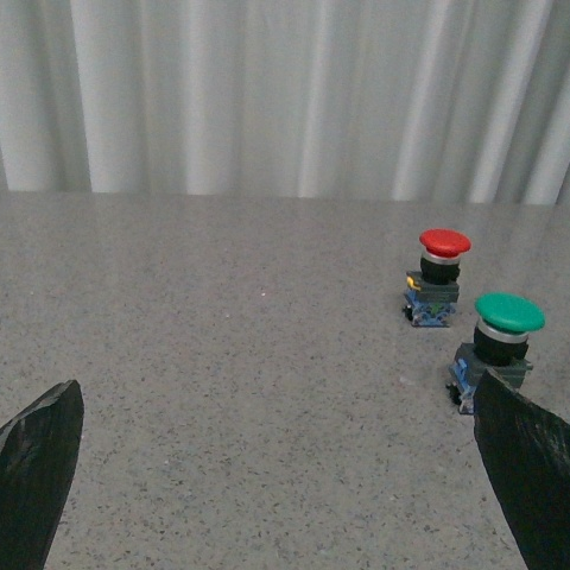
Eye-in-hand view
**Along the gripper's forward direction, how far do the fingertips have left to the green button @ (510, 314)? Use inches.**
6.1 in

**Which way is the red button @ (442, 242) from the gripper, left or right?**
Right

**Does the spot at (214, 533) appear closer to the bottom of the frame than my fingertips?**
Yes

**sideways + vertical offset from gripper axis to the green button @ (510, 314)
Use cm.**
Right by 15.8 cm; down by 8.0 cm

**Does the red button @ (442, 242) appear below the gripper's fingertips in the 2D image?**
No

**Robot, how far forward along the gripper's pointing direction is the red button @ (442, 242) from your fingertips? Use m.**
0.255 m

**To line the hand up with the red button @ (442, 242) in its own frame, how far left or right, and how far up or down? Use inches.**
Right by 6.2 in; down by 3.1 in

